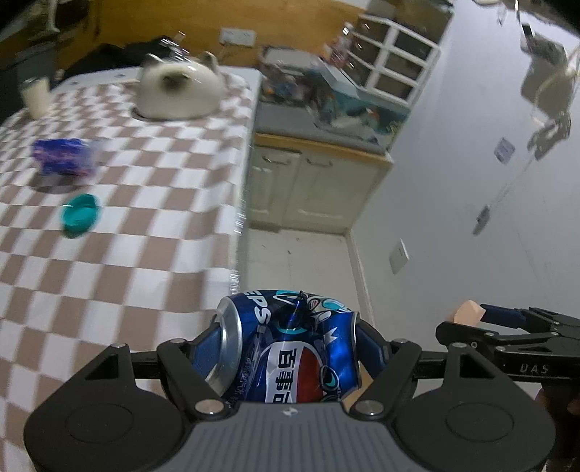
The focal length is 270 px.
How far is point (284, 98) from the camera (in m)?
0.95
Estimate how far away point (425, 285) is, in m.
0.75
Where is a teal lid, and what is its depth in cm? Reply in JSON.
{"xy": [81, 210], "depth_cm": 24.3}
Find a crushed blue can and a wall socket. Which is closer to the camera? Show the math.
Crushed blue can: pixel (289, 346), depth: about 12.9 cm
Wall socket: pixel (230, 35), depth: about 92.6 cm
Depths: 12.9 < 92.6
Closer: crushed blue can
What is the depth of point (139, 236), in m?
0.25
